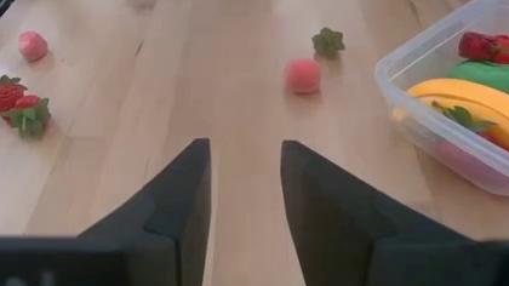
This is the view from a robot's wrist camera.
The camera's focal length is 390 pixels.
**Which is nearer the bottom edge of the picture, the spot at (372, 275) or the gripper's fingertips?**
the spot at (372, 275)

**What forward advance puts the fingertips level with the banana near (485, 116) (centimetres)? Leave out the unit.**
13.7

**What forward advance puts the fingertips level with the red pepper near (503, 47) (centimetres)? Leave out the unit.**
19.1

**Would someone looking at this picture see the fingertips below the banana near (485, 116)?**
yes

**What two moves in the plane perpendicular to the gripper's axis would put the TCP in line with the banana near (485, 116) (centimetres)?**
16.9 to the right, 4.3 down

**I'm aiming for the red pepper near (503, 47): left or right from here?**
right

